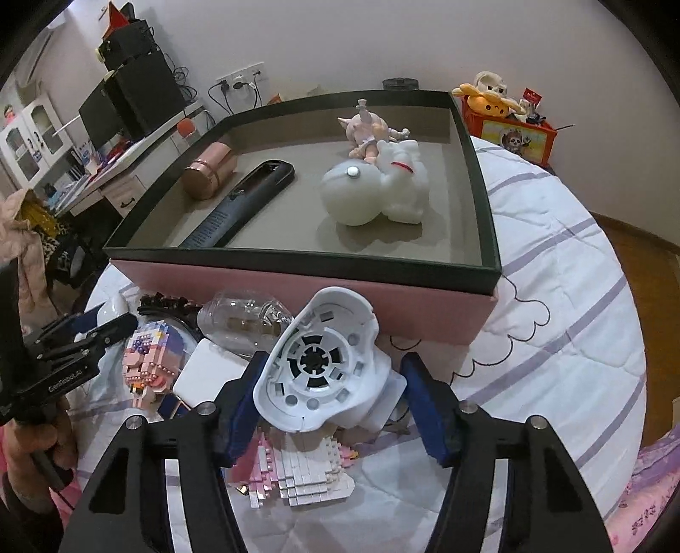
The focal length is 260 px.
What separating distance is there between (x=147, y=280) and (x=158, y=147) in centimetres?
97.6

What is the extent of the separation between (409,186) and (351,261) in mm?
80

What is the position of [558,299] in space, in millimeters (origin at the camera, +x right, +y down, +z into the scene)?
(138, 5, 118)

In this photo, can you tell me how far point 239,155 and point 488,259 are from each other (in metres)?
0.326

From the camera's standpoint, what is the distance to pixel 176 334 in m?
0.150

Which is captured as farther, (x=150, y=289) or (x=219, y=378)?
(x=150, y=289)

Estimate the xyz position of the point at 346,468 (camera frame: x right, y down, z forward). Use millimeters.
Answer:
(5, 82, 102)

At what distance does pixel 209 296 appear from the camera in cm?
15.2

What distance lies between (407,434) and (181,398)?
12.1cm

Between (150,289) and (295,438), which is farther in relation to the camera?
(150,289)

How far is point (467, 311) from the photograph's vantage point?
9.6 cm

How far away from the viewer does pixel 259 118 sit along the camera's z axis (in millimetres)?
263

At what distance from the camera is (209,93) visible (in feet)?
2.799

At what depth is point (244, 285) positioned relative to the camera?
12.7 centimetres

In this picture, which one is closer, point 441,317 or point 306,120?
point 441,317

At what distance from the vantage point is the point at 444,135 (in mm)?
223

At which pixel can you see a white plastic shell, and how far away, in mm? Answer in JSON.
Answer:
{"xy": [321, 366], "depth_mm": 102}

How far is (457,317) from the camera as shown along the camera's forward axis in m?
0.102
